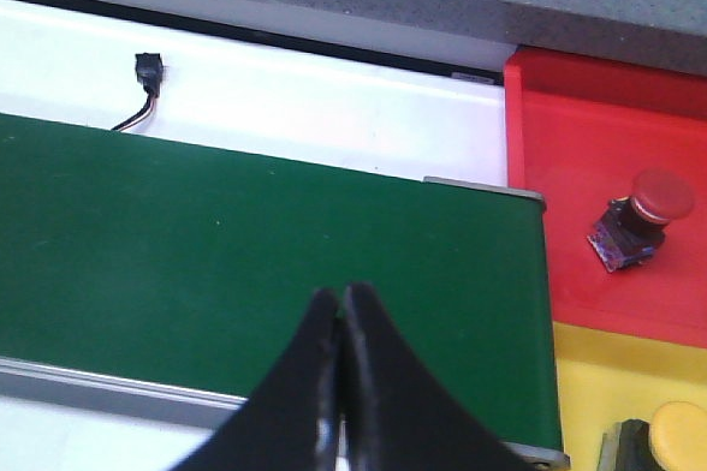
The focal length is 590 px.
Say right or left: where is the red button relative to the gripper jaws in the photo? right
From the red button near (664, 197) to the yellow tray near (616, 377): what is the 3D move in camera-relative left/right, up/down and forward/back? left by 0.028 meters, then down by 0.115 meters, then forward by 0.005 meters
